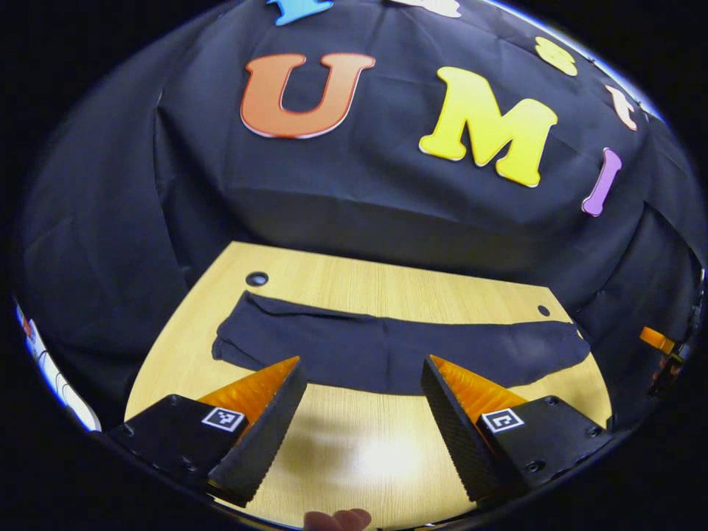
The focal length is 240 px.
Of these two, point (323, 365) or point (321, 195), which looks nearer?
point (323, 365)

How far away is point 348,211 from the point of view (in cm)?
56.8

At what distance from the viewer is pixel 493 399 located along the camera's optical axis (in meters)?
0.08

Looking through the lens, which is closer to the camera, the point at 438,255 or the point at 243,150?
the point at 243,150

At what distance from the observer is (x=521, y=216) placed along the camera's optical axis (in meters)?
0.53

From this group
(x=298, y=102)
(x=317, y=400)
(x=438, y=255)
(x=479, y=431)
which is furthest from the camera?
(x=438, y=255)

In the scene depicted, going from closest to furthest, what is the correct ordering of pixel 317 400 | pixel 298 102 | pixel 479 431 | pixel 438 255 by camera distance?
pixel 479 431 < pixel 317 400 < pixel 298 102 < pixel 438 255

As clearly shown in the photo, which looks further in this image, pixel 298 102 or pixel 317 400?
pixel 298 102

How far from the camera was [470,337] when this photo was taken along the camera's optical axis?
42.9cm

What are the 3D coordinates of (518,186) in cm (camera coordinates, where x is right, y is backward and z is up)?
(42.5, -47.9, 23.9)

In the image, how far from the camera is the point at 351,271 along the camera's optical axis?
60.6cm

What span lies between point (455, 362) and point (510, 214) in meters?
0.46

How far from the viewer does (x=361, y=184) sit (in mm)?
525

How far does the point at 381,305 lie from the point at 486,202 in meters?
0.40

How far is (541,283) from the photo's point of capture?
0.69 metres

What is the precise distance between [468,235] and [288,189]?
0.49 m

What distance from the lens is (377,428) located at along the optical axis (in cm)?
26.0

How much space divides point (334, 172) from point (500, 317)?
585mm

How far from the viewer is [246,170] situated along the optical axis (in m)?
0.51

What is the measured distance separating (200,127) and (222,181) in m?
0.20

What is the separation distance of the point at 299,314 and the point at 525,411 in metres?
0.41

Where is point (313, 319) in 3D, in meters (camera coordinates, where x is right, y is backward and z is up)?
(-0.077, -0.423, -0.114)

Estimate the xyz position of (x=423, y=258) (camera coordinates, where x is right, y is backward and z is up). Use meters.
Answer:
(0.196, -0.646, 0.023)
